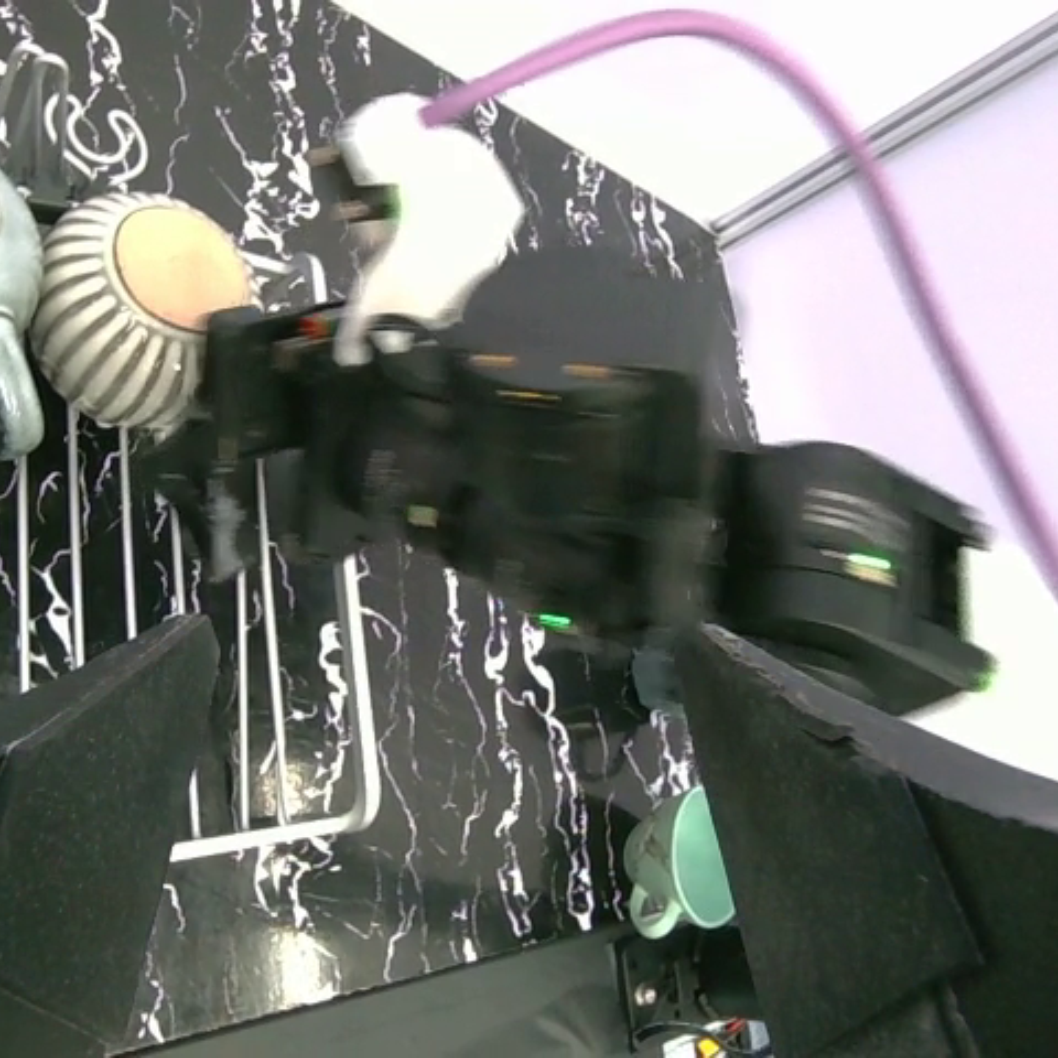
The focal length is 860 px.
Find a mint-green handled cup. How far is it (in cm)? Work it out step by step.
Location: (677, 871)
Opposite edges: (656, 809), (684, 922)
Apparent size = √((684 − 656)² + (922 − 809)²) = 116 px
Actual size ≈ 7.4 cm
Depth = focal length × actual size ÷ apparent size = 860 × 7.4 ÷ 116 = 54.9 cm
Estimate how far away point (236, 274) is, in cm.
38.7
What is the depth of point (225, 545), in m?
0.312
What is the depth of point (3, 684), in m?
0.389
